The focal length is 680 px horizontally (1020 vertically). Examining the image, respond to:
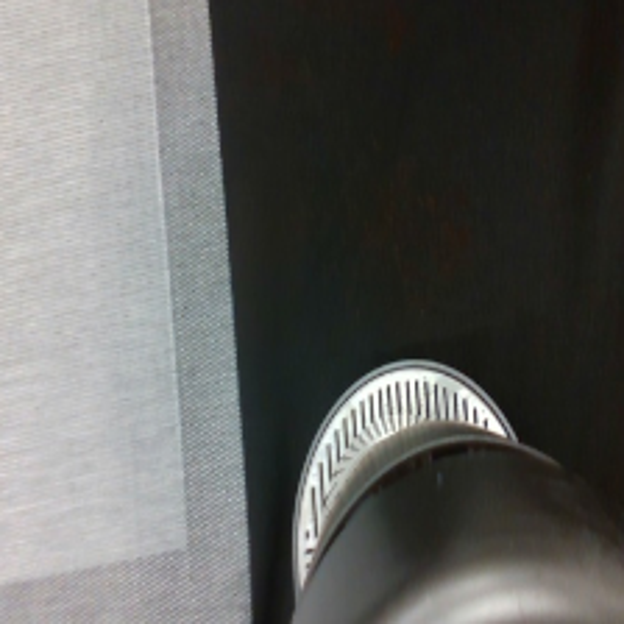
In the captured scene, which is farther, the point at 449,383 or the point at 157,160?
the point at 157,160

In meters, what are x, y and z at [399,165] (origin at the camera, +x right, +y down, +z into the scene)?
(0.051, -0.065, 0.454)

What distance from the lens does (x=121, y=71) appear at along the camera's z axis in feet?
1.548

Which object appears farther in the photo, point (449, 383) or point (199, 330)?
point (199, 330)

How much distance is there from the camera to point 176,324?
18.20 inches

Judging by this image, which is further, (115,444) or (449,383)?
(115,444)

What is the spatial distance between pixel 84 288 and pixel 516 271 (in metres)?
0.288

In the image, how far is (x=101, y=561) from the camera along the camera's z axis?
460 millimetres

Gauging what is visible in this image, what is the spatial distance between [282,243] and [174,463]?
0.401ft

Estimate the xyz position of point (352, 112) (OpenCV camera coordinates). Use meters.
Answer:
(0.020, -0.089, 0.458)

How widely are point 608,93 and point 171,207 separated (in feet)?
0.955

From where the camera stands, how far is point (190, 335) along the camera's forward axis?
461 mm

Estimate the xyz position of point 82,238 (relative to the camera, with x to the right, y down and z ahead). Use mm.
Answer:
(-164, -34, 469)

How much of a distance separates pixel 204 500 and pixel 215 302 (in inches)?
3.47

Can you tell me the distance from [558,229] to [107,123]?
305mm

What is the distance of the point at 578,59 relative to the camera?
447mm

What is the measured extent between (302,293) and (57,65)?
20.0 centimetres

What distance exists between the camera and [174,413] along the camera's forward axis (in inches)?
18.11

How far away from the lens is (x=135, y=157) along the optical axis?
46.9 cm

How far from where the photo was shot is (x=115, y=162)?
0.470m

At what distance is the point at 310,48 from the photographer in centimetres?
46.1
